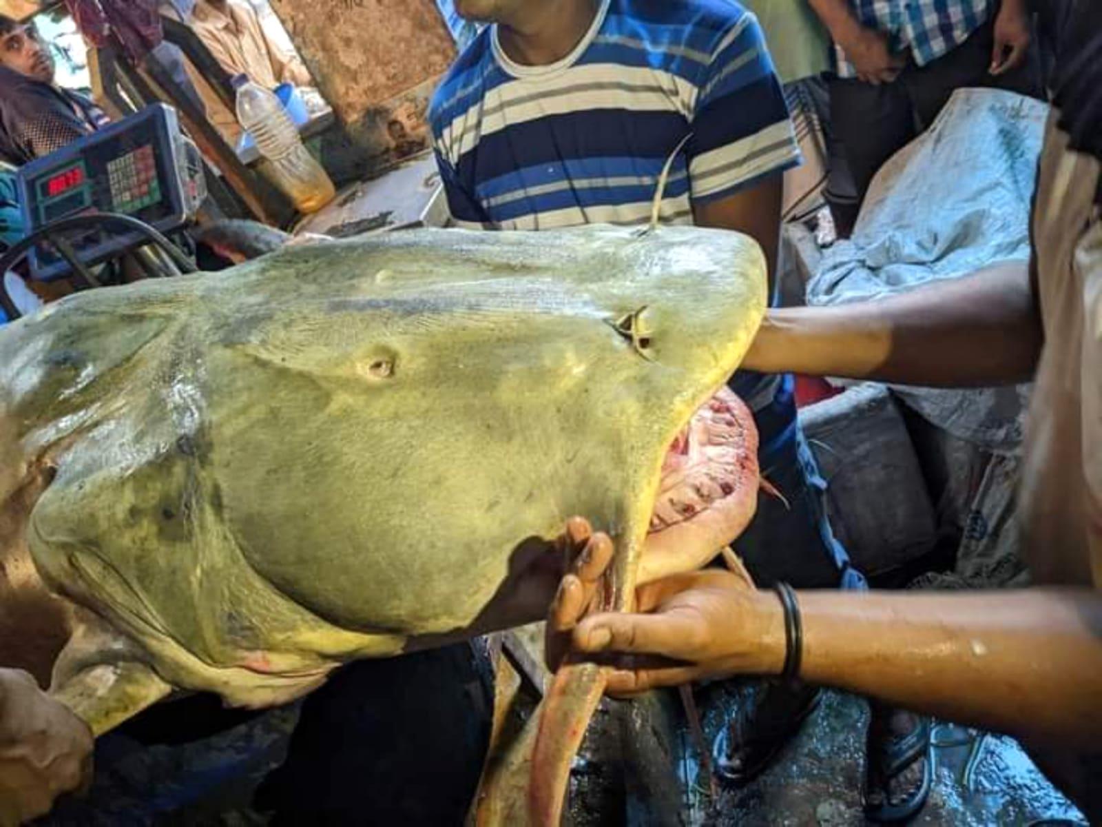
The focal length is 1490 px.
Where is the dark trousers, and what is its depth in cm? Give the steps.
Position in the image: (908, 113)
Edges: (831, 163), (1036, 44)
Size in the image = sqrt((1036 - 831)**2 + (163 - 44)**2) = 237 px
Physical size ~ 39.0 cm
Depth = focal length * physical size / size in the image = 1490 * 39.0 / 237 = 245.2 cm
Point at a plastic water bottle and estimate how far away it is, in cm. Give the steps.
Position in the image: (282, 146)
Edges: (237, 75), (321, 207)
Size in the image = sqrt((321 - 237)**2 + (207 - 75)**2) = 156 px
Physical size ~ 29.2 cm
Depth = focal length * physical size / size in the image = 1490 * 29.2 / 156 = 278.9 cm
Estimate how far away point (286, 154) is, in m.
2.754
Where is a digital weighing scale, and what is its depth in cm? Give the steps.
Position in the image: (113, 185)
Edges: (27, 229), (194, 146)
Size in the image = sqrt((194 - 27)**2 + (229 - 146)**2) = 186 px
Physical size ~ 24.2 cm
Depth = focal length * physical size / size in the image = 1490 * 24.2 / 186 = 193.9 cm
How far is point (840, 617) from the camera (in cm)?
123.9
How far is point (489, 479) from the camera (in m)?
1.174
